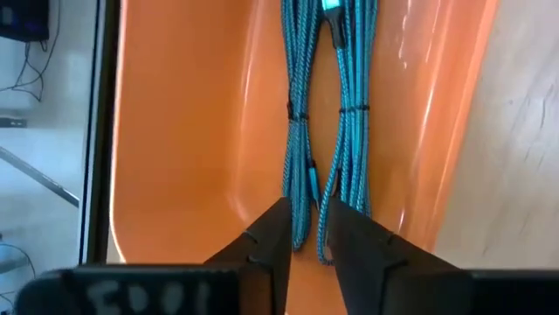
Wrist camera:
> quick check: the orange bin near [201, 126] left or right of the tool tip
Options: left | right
left
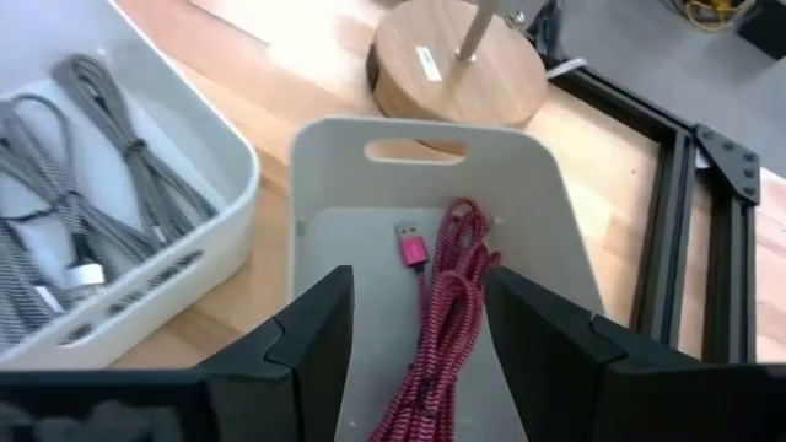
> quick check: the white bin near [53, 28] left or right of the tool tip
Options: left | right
left
